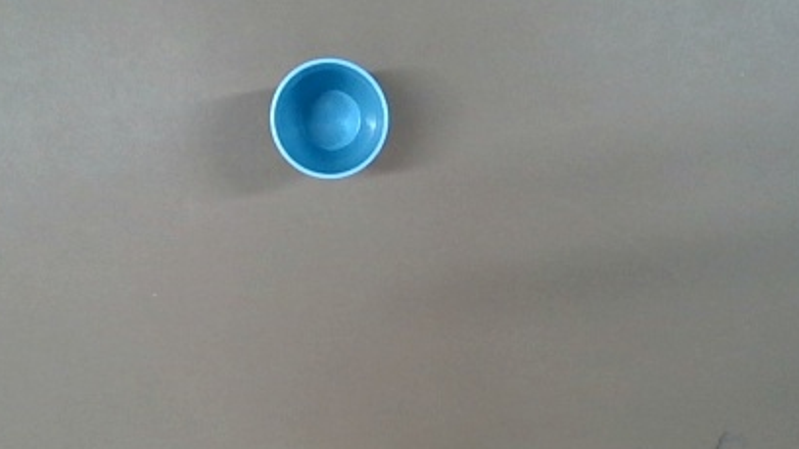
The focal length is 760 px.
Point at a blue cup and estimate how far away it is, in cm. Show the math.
Location: (329, 110)
Opposite edges: (329, 59), (329, 177)
Span in the image = 177 − 59 = 118 px
Real span ≈ 8.6 cm
Depth = focal length × real span / span in the image = 760 × 8.6 / 118 = 55.4 cm
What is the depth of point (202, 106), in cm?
60.0
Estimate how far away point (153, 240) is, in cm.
61.8
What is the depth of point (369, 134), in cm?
57.9
